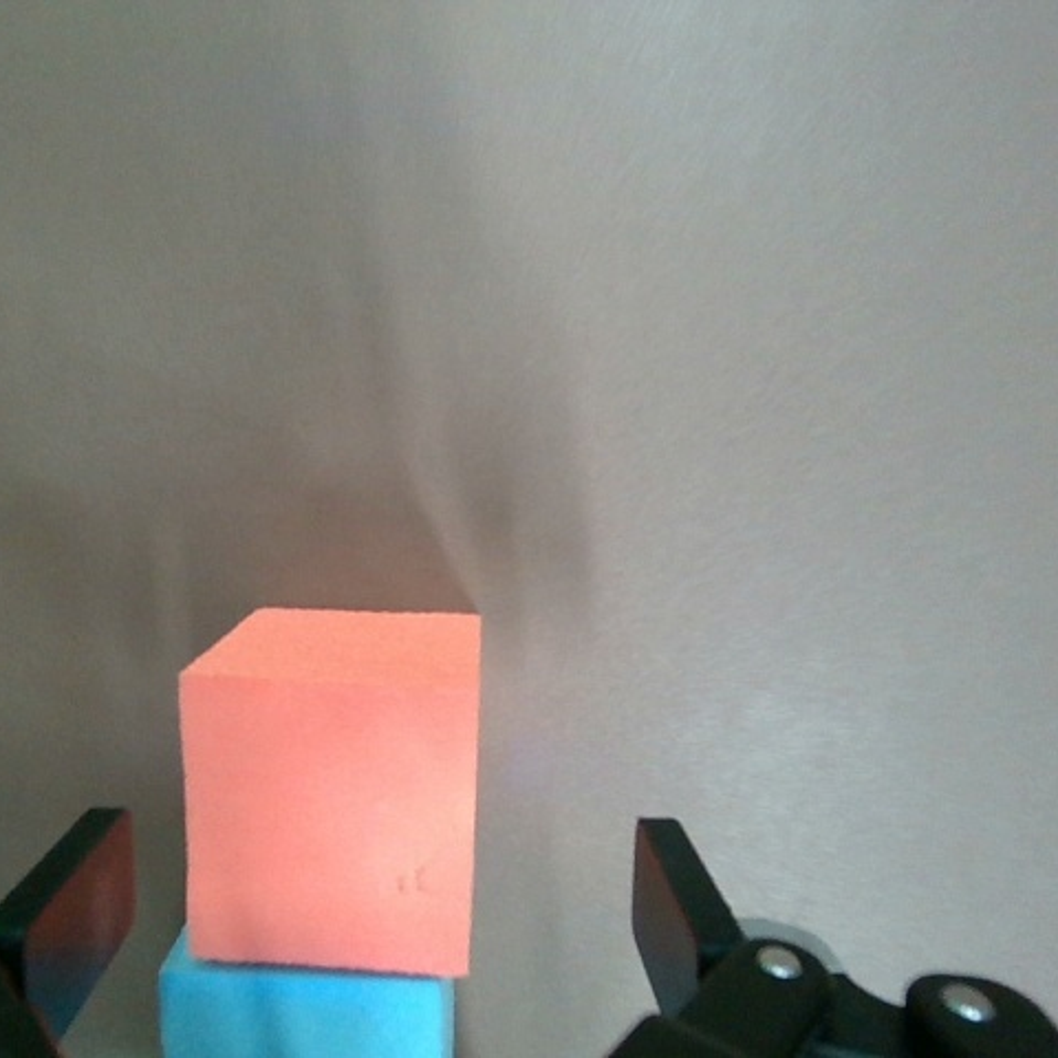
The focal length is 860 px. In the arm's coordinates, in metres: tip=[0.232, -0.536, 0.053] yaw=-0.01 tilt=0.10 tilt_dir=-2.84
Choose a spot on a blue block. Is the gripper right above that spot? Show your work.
Blue block: at (303, 1006)
Going straight down, the gripper lands at: (385, 861)
Gap right in the image ≈ -0.019 m
Gap up in the image ≈ -0.033 m
Image right, in the arm's axes = (cos(yaw), sin(yaw)) = (cos(-0.01), sin(-0.01)) = (1.000, -0.010)
Image up, in the arm's axes = (-sin(yaw), cos(yaw)) = (0.010, 1.000)
Move = gap right * image right + gap up * image up = -0.019 * (1.000, -0.010) + (-0.033) * (0.010, 1.000) = (-0.019, -0.033) m
Target = tip + move = (0.232, -0.536) + (-0.019, -0.033) = (0.213, -0.569) m
Distance to move = sqrt((-0.019)^2 + (-0.033)^2) = 0.038 m
Lined up (within 0.02 m)? 0.038 >= 0.02, so no
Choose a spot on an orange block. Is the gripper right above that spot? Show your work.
Orange block: at (333, 794)
Going straight down, the gripper lands at: (385, 861)
Gap right in the image ≈ -0.010 m
Gap up in the image ≈ 0.013 m
Image right, in the arm's axes = (cos(yaw), sin(yaw)) = (cos(-0.01), sin(-0.01)) = (1.000, -0.010)
Image up, in the arm's axes = (-sin(yaw), cos(yaw)) = (0.010, 1.000)
Move = gap right * image right + gap up * image up = -0.010 * (1.000, -0.010) + 0.013 * (0.010, 1.000) = (-0.010, 0.013) m
Target = tip + move = (0.232, -0.536) + (-0.010, 0.013) = (0.222, -0.523) m
Distance to move = sqrt((-0.010)^2 + 0.013^2) = 0.016 m
Lined up (within 0.02 m)? 0.016 < 0.02, so yes
